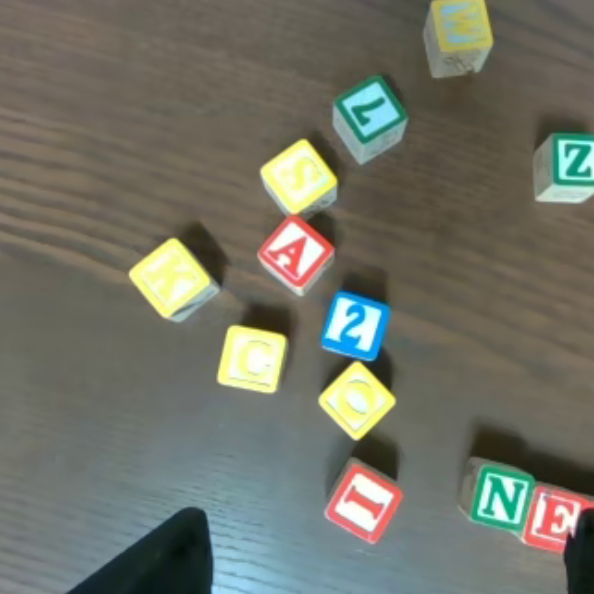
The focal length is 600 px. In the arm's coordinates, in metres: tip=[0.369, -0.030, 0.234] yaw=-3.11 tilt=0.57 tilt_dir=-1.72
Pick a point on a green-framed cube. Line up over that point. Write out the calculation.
Green-framed cube: pixel (371, 119)
Where the gripper would land: (332, 436)
Error right in the image: about 0.016 m
Error up in the image: about 0.168 m
Image right, in the arm's axes = (cos(yaw), sin(yaw)) = (cos(-3.11), sin(-3.11)) = (-1.000, -0.032)
Image up, in the arm's axes = (-sin(yaw), cos(yaw)) = (0.032, -1.000)
Move = error right * image right + error up * image up = 0.016 * (-1.000, -0.032) + 0.168 * (0.032, -1.000) = (-0.011, -0.169) m
Goal = tip + move = (0.369, -0.030) + (-0.011, -0.169) = (0.358, -0.199) m
Distance to move = sqrt((-0.011)^2 + (-0.169)^2) = 0.169 m
Lined up already (within 0.02 m)? 0.169 >= 0.02, so no
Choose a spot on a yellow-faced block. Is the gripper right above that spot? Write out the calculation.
Yellow-faced block: pixel (358, 402)
Where the gripper would land: (332, 436)
Error right in the image: about 0.012 m
Error up in the image: about 0.020 m
Image right, in the arm's axes = (cos(yaw), sin(yaw)) = (cos(-3.11), sin(-3.11)) = (-1.000, -0.032)
Image up, in the arm's axes = (-sin(yaw), cos(yaw)) = (0.032, -1.000)
Move = error right * image right + error up * image up = 0.012 * (-1.000, -0.032) + 0.020 * (0.032, -1.000) = (-0.011, -0.020) m
Goal = tip + move = (0.369, -0.030) + (-0.011, -0.020) = (0.358, -0.050) m
Distance to move = sqrt((-0.011)^2 + (-0.020)^2) = 0.023 m
Lined up (within 0.02 m)? 0.023 >= 0.02, so no
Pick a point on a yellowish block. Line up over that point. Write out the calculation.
Yellowish block: pixel (297, 174)
Where the gripper would land: (332, 436)
Error right in the image: about -0.022 m
Error up in the image: about 0.137 m
Image right, in the arm's axes = (cos(yaw), sin(yaw)) = (cos(-3.11), sin(-3.11)) = (-1.000, -0.032)
Image up, in the arm's axes = (-sin(yaw), cos(yaw)) = (0.032, -1.000)
Move = error right * image right + error up * image up = -0.022 * (-1.000, -0.032) + 0.137 * (0.032, -1.000) = (0.026, -0.136) m
Goal = tip + move = (0.369, -0.030) + (0.026, -0.136) = (0.395, -0.166) m
Distance to move = sqrt(0.026^2 + (-0.136)^2) = 0.138 m
Lined up already (within 0.02 m)? 0.138 >= 0.02, so no
